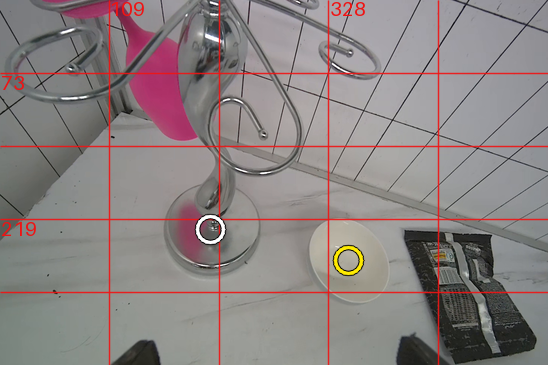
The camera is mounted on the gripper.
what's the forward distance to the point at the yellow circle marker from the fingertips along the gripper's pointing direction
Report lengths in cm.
about 25.8 cm
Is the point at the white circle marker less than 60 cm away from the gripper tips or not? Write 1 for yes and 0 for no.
1
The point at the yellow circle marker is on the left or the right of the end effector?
right
